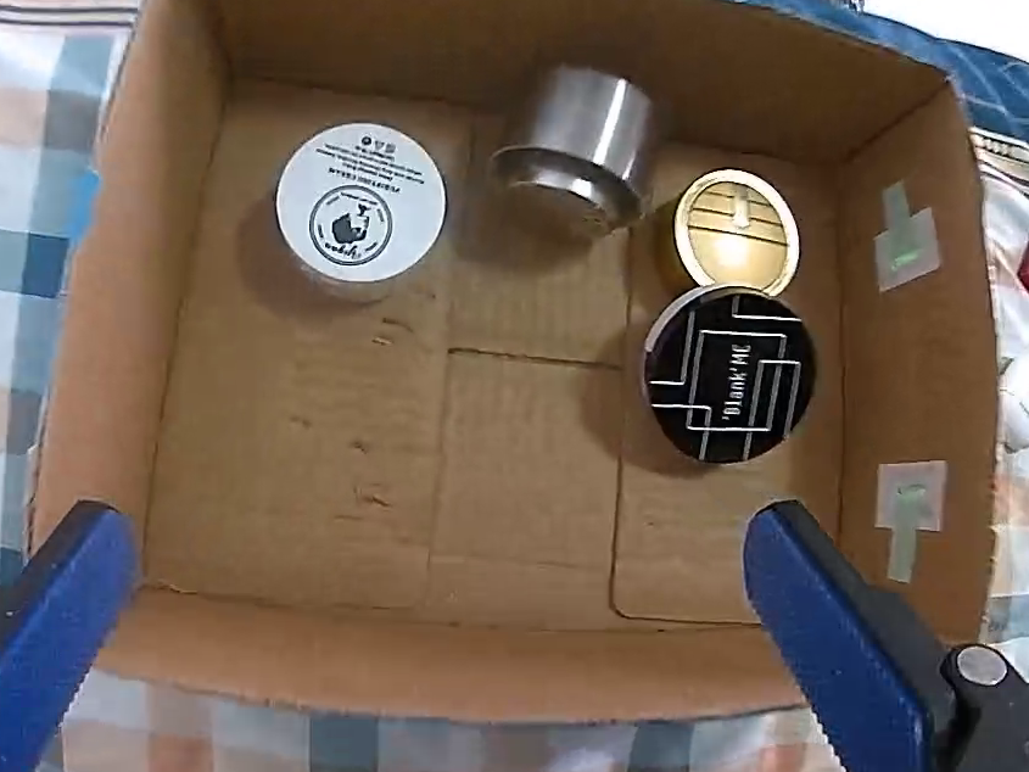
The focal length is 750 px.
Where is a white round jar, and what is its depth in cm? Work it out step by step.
Position in the image: (361, 213)
Opposite edges: (274, 203), (446, 203)
Size in pixels = 446 - 274 = 172 px
Physical size ≈ 6.8 cm
Distance from the camera = focal length · physical size / size in pixels = 750 · 6.8 / 172 = 29.7 cm
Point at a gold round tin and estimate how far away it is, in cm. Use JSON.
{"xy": [736, 221], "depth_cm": 31.8}
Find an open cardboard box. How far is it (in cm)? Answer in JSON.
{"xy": [113, 313], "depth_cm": 23.9}
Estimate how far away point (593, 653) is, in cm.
26.2
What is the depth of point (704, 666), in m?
0.240
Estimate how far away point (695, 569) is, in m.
0.307
